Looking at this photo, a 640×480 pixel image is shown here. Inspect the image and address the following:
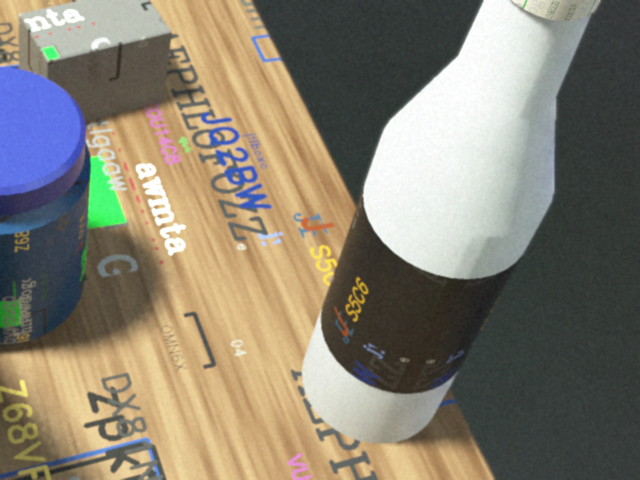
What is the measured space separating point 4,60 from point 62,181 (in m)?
0.183

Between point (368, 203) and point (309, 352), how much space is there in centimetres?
10.3

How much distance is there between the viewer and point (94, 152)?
0.529 meters

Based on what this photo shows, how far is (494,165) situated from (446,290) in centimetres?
5.4

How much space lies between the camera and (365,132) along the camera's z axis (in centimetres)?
144.8

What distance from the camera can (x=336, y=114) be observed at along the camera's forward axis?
145.8 centimetres

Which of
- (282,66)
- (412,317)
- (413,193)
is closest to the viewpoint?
(413,193)

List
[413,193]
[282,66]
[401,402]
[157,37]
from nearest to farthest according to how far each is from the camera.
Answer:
[413,193] → [401,402] → [157,37] → [282,66]

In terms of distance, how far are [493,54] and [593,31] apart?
4.647 feet

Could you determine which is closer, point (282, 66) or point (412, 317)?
point (412, 317)

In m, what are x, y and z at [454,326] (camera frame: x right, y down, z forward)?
(0.047, 0.030, 0.399)

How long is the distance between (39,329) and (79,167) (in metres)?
0.080

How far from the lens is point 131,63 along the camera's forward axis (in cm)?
52.4

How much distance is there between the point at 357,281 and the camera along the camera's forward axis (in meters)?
0.402

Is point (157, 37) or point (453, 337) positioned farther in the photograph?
point (157, 37)

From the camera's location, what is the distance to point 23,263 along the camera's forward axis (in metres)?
0.413

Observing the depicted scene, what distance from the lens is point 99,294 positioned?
0.481 meters

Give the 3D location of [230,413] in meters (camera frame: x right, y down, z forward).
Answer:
(-0.036, 0.070, 0.459)

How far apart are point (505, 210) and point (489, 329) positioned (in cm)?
95.4

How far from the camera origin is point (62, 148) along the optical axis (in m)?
0.399

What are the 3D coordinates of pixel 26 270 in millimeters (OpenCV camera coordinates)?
(-108, 11, 417)

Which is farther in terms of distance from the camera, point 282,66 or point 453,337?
point 282,66

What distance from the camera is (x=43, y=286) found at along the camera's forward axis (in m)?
0.430
